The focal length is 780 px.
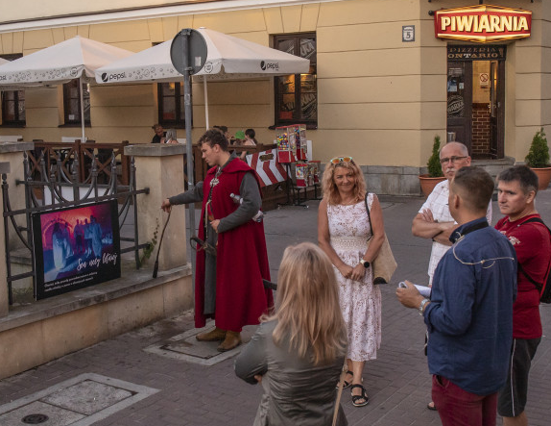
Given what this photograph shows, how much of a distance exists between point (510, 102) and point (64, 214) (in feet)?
40.5

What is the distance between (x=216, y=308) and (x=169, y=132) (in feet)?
33.1

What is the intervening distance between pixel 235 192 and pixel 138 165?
186 centimetres

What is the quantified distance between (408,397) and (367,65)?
37.4 feet

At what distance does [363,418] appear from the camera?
545 cm

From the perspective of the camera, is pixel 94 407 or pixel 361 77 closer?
pixel 94 407

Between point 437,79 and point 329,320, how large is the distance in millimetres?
13529

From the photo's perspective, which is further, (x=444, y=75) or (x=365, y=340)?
(x=444, y=75)

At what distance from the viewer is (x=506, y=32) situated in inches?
626

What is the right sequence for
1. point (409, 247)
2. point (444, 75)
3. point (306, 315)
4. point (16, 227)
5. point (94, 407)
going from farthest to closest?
point (444, 75) → point (409, 247) → point (16, 227) → point (94, 407) → point (306, 315)

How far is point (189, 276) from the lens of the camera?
27.1 ft

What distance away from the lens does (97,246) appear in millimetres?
7352

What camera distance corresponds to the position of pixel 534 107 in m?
16.6

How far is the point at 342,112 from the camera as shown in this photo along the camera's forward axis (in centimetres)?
1672

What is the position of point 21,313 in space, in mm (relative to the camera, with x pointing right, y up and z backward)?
(-2080, -826, -6503)

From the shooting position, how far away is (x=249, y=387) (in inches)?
238

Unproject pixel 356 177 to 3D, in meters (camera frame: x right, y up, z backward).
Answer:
(0.60, 0.26, -5.74)

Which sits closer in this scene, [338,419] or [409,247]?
[338,419]

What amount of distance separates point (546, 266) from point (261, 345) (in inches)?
73.6

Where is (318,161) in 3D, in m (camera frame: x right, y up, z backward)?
(0.92, 1.12, -16.83)

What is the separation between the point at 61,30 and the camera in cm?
2111

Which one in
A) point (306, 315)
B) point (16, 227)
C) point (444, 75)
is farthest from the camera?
point (444, 75)

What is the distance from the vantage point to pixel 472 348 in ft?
11.9
